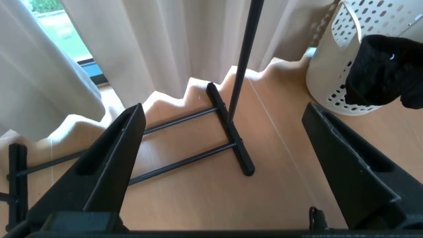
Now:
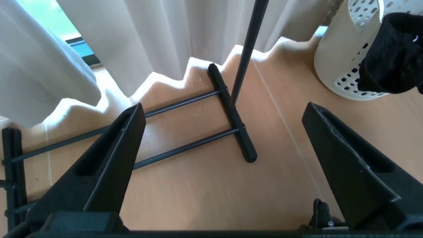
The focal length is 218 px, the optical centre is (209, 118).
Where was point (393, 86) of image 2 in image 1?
[376, 99]
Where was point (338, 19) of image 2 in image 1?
[324, 41]
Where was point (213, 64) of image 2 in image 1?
[211, 83]
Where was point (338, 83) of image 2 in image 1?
[329, 99]
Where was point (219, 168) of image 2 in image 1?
[218, 181]
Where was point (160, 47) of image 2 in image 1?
[162, 67]
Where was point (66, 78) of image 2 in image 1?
[74, 95]
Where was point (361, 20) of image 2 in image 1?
[346, 42]
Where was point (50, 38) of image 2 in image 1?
[63, 58]
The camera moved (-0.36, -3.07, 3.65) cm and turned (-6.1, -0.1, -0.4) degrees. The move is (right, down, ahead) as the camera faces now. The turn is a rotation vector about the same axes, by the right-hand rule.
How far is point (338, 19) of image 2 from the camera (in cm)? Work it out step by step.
Match in image 1: (324, 41)
Lens distortion: small
With the camera's turn undone = (324, 41) rotated by (6.1, 0.1, 0.4) degrees = (330, 15)
Disparity in x = 330 - 338 = -8 px, too small to triangulate
Estimated depth ≈ 69.0 cm
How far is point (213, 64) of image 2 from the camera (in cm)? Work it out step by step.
Match in image 1: (211, 83)
Lens distortion: small
With the camera's turn undone = (211, 83) rotated by (6.1, 0.1, 0.4) degrees = (212, 59)
Disparity in y = 59 - 64 = -5 px, too small to triangulate
Estimated depth ≈ 85.7 cm
